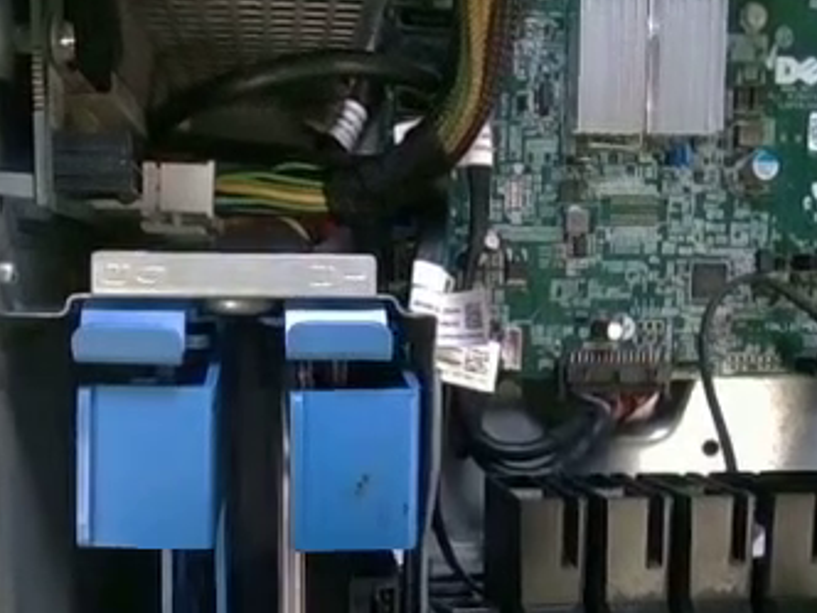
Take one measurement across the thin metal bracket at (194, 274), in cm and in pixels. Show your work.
Physical span ≈ 4.4 cm
Opposite edges: (92, 274), (375, 274)
Span in pixels = 375 - 92 = 283 px
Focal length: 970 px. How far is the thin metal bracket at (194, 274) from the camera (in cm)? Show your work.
Distance = focal length · physical span / span in pixels = 970 · 4.4 / 283 = 15.1 cm
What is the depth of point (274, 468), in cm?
18.2
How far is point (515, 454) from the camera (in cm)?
28.6
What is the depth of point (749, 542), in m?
0.229
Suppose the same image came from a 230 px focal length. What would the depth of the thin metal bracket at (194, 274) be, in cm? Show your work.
Distance = focal length · physical span / span in pixels = 230 · 4.4 / 283 = 3.6 cm
